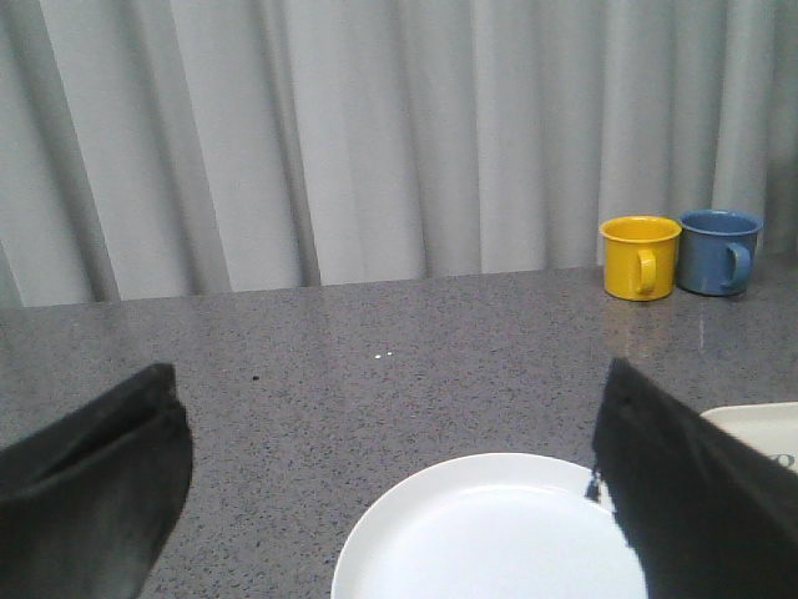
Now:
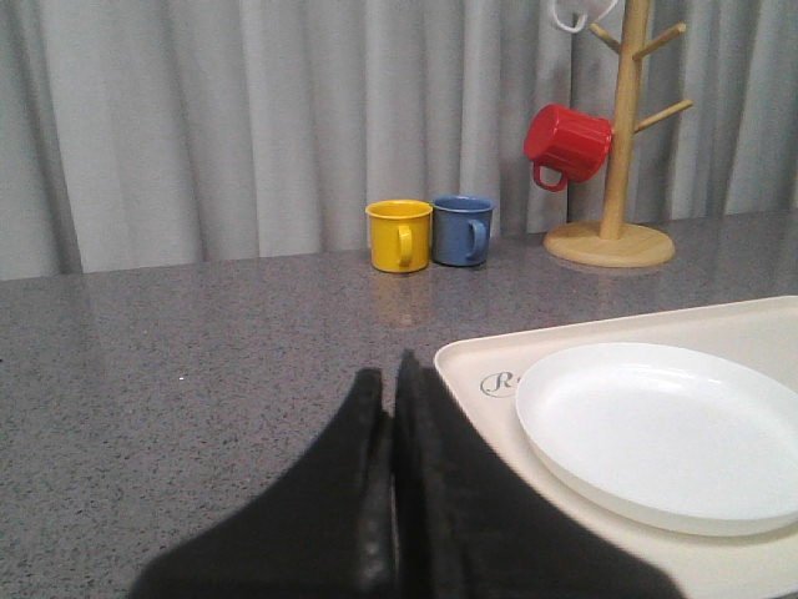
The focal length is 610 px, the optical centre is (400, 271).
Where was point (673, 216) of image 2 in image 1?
out of view
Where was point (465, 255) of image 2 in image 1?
[721, 283]
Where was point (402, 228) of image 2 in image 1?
[643, 253]
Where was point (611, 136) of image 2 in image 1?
out of view
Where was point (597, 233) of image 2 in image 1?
out of view
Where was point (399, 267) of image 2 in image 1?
[638, 295]
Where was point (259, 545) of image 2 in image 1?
on the gripper
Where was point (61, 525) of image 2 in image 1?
[312, 576]
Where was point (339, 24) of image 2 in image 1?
[577, 25]
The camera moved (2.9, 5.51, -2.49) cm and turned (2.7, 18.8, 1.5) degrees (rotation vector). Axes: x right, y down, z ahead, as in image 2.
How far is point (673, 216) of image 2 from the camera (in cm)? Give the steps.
Same point in image 1: out of view, so can't triangulate
Depth: about 87.4 cm
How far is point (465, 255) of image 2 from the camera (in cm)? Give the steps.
Same point in image 1: (721, 283)
Lens distortion: small
With the camera's turn undone = (721, 283) rotated by (-2.7, -18.8, -1.5) degrees = (497, 304)
Disparity in y = 304 - 255 = 49 px
Pixels from centre = 304 - 271 = 33 px
Depth = (focal length * move down - pixels from centre * move ahead) / disparity = (610 * 5.51 - 33 * (-2.49)) / 49 = (3361.1 - (-82.17)) / 49 = 3443.27 / 49 = 70.3 cm
